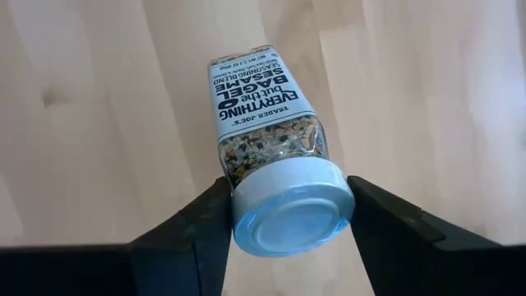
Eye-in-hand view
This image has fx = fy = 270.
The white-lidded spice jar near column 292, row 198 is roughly 1.5 in across.
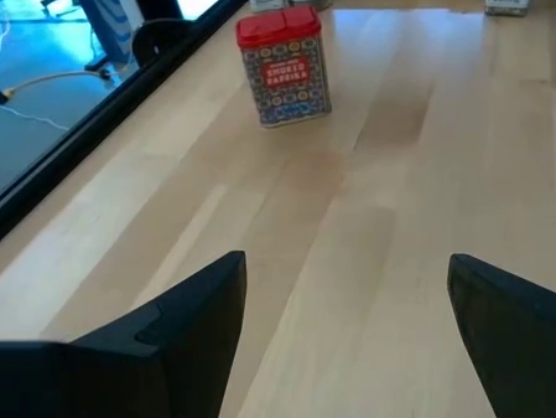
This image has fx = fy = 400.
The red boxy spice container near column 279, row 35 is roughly 2.4 in across.
